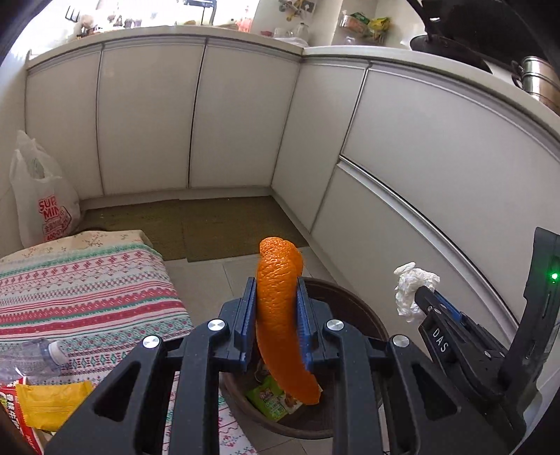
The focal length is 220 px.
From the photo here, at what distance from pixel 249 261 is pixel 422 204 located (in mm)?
571

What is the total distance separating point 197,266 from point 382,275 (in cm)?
56.1

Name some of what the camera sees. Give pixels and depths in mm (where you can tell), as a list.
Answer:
- yellow packet (49,403)
- long orange peel (278,315): 99 mm
- dark round trash bin (354,308): 339 mm
- white shopping bag (39,202)
- plastic bottle (32,357)
- white cabinets (420,209): 401 mm

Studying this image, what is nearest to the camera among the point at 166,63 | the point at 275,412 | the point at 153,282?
the point at 153,282

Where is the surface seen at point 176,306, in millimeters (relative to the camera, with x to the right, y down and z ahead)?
(-151, 113, 289)

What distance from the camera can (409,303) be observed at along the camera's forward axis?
0.605 ft

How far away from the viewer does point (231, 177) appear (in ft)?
3.08

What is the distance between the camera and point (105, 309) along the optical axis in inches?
9.26

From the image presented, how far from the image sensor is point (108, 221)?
70.3 centimetres

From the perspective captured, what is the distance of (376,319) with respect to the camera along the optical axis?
0.31 m

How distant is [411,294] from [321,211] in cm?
56.5

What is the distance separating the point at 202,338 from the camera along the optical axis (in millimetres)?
67

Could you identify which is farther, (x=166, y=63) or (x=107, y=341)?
(x=166, y=63)

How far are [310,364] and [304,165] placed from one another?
2.596 feet

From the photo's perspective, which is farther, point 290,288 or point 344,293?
point 344,293

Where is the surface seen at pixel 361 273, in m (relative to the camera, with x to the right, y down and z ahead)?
(0.247, 0.122, 0.586)

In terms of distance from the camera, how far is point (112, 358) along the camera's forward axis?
0.18m

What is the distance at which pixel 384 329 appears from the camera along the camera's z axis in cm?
29.0
